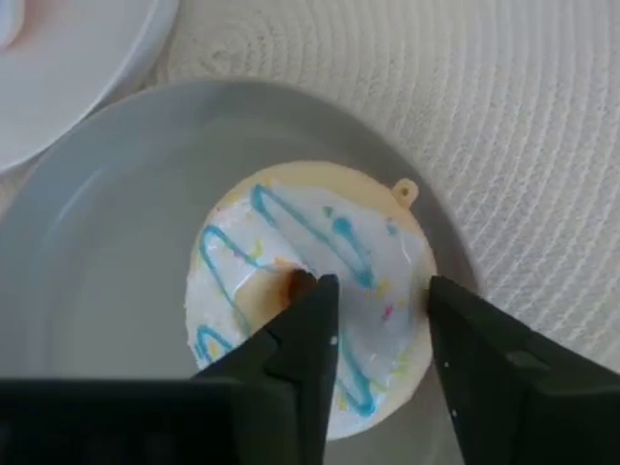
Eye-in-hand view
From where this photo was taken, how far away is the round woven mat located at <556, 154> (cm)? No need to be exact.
14 centimetres.
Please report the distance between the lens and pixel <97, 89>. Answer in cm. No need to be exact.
19 centimetres.
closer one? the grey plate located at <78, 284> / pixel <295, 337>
Pixel <295, 337>.
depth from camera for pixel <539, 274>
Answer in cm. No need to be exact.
14 centimetres.
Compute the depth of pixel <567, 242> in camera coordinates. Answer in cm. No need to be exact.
14 centimetres.
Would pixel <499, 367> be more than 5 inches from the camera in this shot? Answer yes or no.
No.
